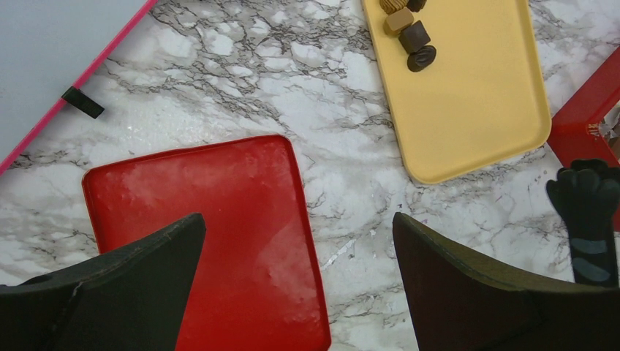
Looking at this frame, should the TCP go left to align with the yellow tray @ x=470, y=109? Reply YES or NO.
NO
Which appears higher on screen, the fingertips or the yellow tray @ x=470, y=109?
the yellow tray @ x=470, y=109
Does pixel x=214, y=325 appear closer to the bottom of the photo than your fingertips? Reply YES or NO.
YES
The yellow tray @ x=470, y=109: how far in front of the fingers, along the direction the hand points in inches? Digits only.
9.4
